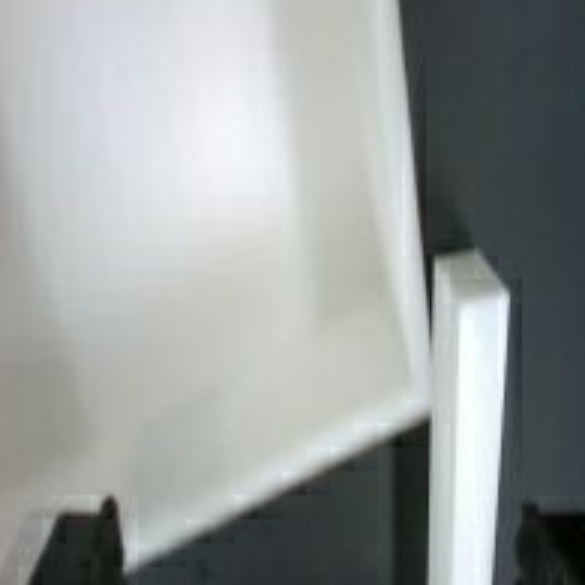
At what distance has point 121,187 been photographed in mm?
202

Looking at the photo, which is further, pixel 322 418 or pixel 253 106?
pixel 322 418

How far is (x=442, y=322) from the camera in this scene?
0.709 ft

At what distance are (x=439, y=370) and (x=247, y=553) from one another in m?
0.112

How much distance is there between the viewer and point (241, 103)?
199mm

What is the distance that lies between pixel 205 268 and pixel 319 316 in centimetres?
5.4

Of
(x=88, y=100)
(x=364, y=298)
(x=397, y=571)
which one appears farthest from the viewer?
(x=397, y=571)

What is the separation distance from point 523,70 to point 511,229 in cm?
4.0

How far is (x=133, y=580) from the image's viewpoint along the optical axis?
0.809 ft

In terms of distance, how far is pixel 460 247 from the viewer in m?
0.222

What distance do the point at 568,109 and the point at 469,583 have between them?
0.130 m

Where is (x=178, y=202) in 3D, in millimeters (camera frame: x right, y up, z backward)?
(-50, 22, -206)

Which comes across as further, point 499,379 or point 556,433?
point 556,433

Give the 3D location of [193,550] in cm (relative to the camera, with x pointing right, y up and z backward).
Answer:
(-5.2, -7.6, -24.6)

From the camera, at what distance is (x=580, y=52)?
207 mm

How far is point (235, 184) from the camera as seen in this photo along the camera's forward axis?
206 millimetres

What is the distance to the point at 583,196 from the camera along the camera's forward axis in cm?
22.1

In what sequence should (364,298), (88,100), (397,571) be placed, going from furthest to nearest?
(397,571), (364,298), (88,100)

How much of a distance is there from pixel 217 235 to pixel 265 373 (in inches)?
1.76

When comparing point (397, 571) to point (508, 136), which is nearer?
point (508, 136)

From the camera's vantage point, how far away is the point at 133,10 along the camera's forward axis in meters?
0.188

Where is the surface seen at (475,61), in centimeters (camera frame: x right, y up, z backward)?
(7.8, 5.5, -20.4)
